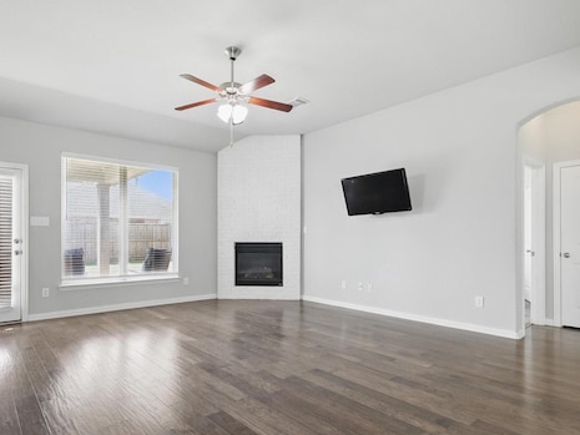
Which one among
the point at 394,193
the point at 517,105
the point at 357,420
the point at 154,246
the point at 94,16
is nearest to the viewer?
the point at 357,420

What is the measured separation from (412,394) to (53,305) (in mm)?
4844

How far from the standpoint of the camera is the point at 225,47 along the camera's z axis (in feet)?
12.0

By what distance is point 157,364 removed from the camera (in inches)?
128

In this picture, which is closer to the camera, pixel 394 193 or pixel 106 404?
pixel 106 404

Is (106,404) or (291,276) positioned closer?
(106,404)

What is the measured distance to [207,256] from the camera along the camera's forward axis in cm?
689

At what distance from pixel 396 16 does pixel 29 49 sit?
3355 millimetres

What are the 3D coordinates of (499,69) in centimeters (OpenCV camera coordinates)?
(229, -162, 440)

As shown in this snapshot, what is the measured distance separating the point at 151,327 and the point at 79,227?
205 centimetres

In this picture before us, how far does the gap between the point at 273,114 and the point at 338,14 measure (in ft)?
8.54

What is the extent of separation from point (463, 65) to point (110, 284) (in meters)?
5.51

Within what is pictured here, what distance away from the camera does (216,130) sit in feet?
20.8

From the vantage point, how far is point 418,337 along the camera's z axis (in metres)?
4.30

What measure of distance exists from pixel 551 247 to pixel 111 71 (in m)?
5.82

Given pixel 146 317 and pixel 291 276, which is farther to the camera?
pixel 291 276

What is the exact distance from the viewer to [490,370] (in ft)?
10.7

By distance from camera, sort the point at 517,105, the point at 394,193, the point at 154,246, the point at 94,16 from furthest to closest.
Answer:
1. the point at 154,246
2. the point at 394,193
3. the point at 517,105
4. the point at 94,16

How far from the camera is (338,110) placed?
18.4 feet

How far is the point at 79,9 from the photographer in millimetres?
2975

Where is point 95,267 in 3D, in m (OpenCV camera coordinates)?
(-3.01, 0.78, 5.63)

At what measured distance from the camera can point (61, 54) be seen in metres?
3.66

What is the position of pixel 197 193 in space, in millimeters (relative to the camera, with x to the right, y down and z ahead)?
(-1699, -421, 6831)
